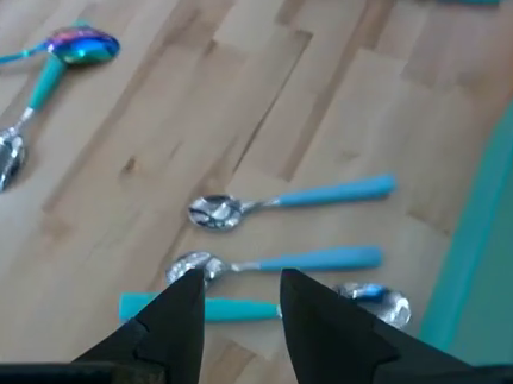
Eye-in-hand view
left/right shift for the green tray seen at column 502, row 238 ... 20 centimetres to the right.
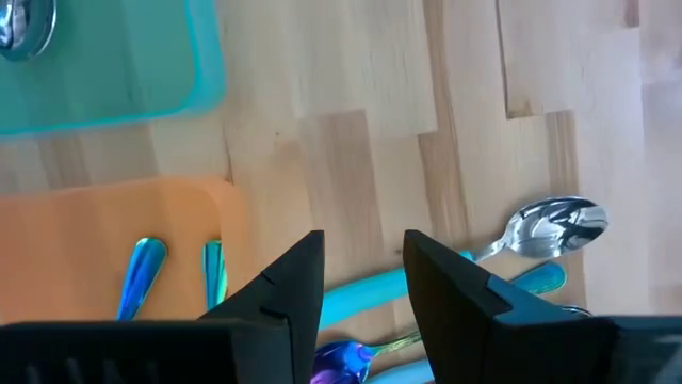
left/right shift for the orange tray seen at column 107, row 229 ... 16 centimetres to the left.
